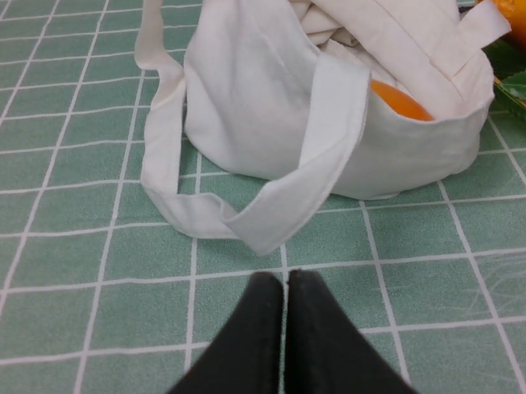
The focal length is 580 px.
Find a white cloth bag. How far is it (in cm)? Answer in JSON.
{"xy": [291, 123], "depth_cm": 28.8}
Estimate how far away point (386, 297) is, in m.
0.277
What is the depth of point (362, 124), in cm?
22.7
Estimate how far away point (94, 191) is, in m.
0.342
